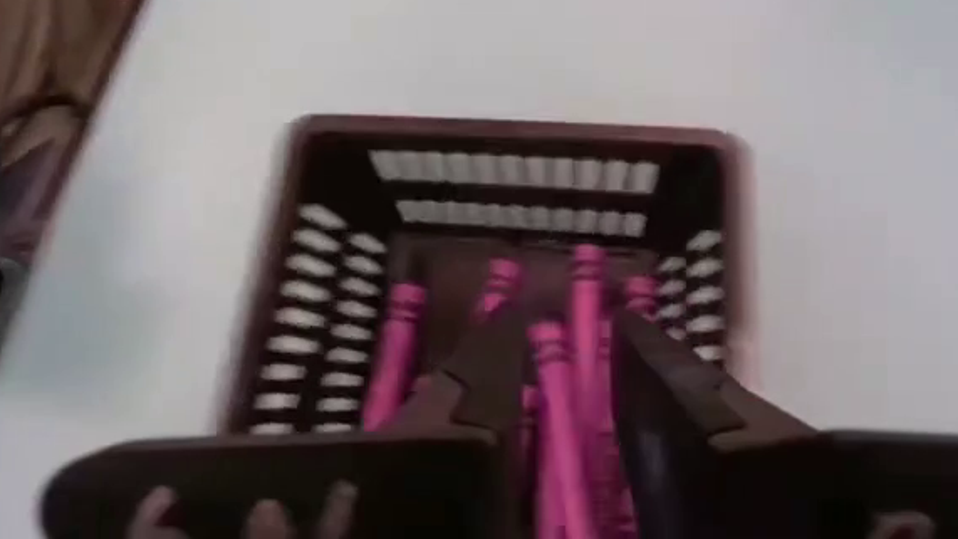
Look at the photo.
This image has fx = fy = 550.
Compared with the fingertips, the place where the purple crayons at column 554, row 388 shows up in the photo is lower.
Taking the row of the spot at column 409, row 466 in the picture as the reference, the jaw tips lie above it.
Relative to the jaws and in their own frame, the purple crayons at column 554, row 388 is 0.00 meters to the left, 0.03 meters down and 0.03 meters forward.
